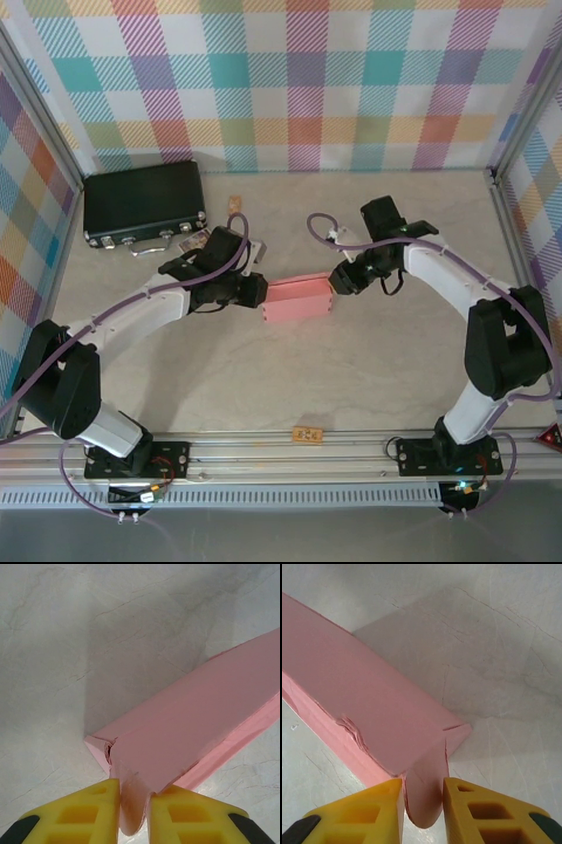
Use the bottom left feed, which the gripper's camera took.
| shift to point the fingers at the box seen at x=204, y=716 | right by 3.0cm, up by 2.7cm |
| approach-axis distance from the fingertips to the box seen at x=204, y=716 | 1.5cm |
